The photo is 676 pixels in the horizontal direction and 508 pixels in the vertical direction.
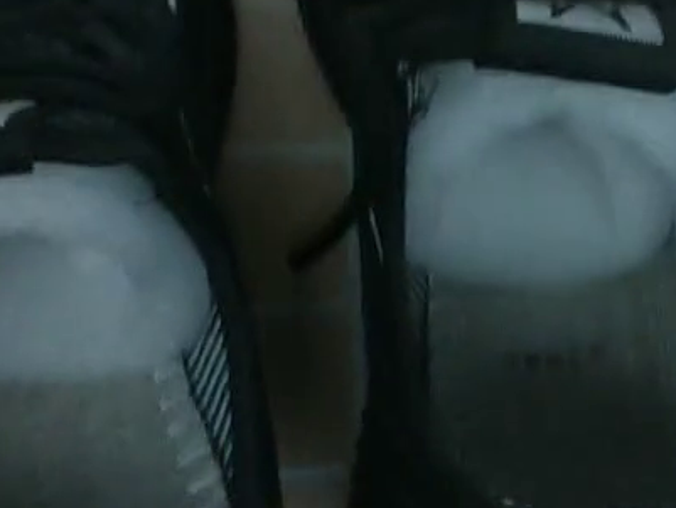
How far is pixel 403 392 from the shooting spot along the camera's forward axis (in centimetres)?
25.6

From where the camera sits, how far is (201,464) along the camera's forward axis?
29.6 cm

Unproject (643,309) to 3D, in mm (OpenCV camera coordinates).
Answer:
(65, 12, 322)

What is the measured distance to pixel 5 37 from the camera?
26.8cm

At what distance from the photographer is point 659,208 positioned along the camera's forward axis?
31.1 centimetres

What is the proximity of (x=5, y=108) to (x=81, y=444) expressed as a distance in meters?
0.08

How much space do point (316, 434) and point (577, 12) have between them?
123mm

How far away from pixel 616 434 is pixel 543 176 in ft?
0.18

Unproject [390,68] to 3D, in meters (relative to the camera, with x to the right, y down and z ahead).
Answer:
(0.009, -0.032, 0.265)

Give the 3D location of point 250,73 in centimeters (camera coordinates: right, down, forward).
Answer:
(-2.0, -4.3, 37.1)

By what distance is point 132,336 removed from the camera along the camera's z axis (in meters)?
0.30

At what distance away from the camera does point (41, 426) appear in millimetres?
302

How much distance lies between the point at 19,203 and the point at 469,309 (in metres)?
0.10

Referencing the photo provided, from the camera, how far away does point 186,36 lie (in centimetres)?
32.5

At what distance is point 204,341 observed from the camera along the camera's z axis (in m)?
0.30

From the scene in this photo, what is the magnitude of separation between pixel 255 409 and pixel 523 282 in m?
0.09

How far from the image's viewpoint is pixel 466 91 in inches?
10.88
